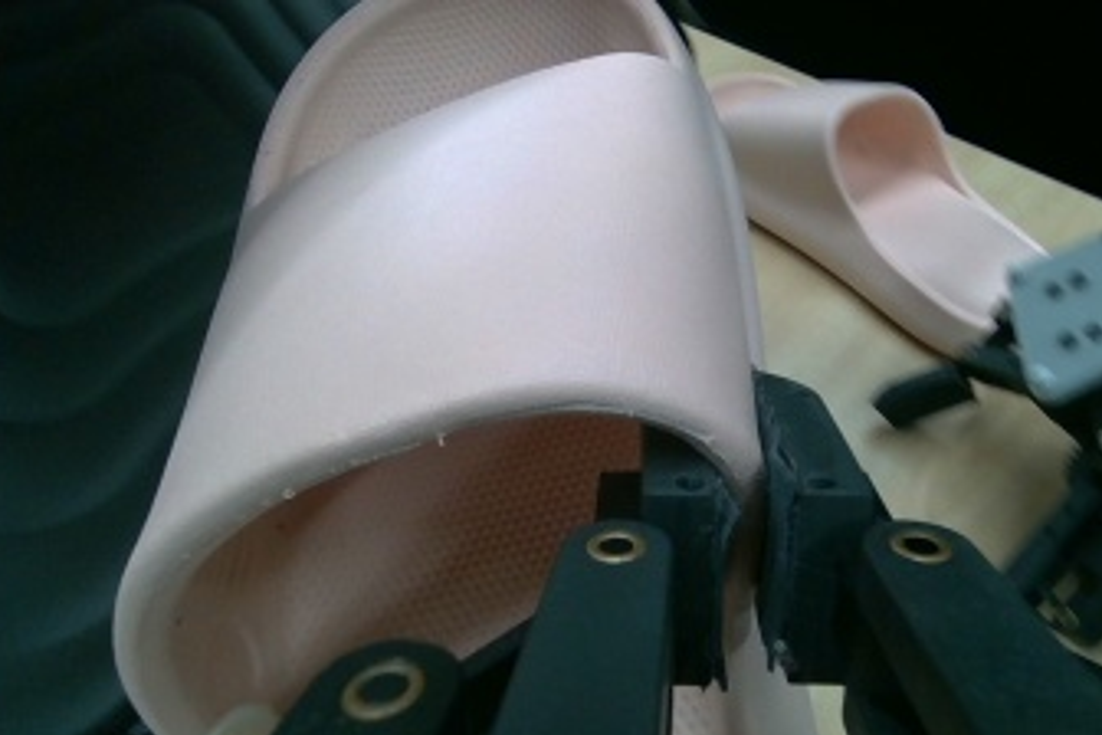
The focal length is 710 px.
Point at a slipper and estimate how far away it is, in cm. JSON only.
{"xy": [854, 188], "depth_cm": 40.3}
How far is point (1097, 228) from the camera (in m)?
0.43
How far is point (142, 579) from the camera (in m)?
0.09
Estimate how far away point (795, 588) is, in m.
0.08
